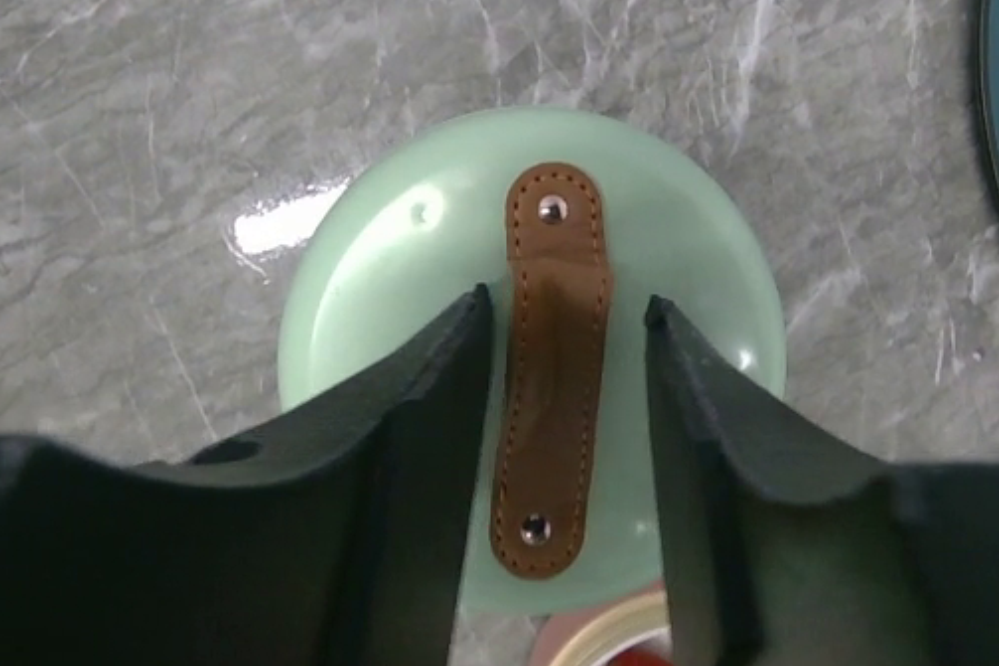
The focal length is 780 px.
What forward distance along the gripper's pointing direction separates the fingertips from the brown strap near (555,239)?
~0.6 inches
